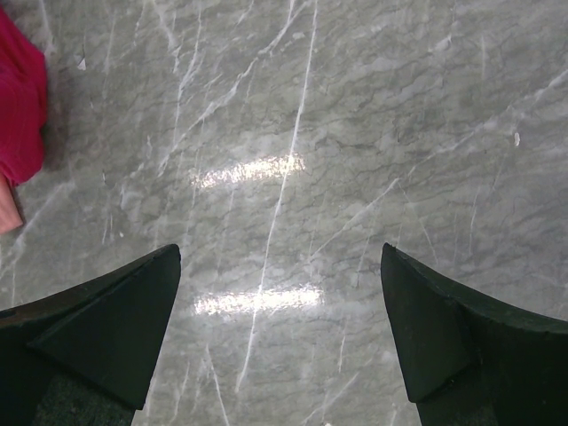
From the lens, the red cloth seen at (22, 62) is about thirty-two centimetres away.
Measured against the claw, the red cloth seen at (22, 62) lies left.
